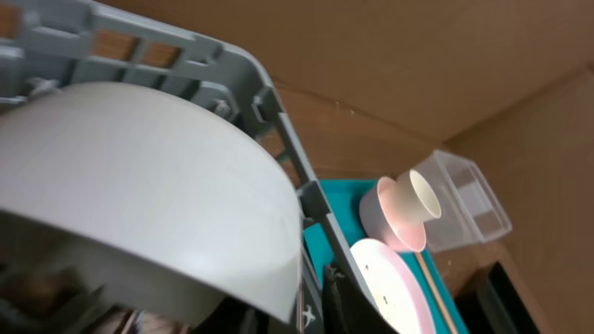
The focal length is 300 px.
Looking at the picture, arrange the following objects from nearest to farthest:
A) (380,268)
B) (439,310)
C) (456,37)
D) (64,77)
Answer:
(64,77), (380,268), (439,310), (456,37)

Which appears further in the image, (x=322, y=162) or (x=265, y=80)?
(x=322, y=162)

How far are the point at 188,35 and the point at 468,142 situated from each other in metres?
1.116

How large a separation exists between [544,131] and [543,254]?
39.4 cm

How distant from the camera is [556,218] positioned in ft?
3.060

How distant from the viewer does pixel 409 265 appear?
1.603ft

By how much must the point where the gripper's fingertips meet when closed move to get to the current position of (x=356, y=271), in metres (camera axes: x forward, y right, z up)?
(0.130, 0.045, -0.044)

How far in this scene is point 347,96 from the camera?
0.597m

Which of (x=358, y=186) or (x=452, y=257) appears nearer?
(x=358, y=186)

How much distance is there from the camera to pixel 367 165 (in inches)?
22.32

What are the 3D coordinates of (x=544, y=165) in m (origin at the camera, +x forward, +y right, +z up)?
(0.951, 0.786, 0.008)

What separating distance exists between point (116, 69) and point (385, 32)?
37.8cm

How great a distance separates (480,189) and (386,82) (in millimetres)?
411

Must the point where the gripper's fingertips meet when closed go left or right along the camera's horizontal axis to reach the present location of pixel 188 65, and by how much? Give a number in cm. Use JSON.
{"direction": "left", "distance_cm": 8.9}

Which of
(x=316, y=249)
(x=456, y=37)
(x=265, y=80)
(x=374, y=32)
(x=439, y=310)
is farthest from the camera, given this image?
(x=456, y=37)

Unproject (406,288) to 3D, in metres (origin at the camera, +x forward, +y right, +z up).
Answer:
(0.427, 0.155, -0.171)

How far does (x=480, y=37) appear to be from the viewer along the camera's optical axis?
1.817 feet

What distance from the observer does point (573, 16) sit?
59.0 cm

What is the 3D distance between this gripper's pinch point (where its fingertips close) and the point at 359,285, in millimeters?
144

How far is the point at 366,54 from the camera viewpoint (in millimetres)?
489

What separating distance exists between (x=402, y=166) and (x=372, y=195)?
29.4 centimetres

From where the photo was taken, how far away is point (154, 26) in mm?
206

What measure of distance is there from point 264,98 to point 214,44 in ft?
0.201

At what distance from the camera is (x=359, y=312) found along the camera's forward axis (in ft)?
0.204

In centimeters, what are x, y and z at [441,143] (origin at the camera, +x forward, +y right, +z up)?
(106.9, 51.0, 8.8)

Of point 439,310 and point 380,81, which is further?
point 380,81

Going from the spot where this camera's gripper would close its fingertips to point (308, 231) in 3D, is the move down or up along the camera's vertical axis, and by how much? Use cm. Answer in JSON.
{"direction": "down", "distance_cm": 4.2}
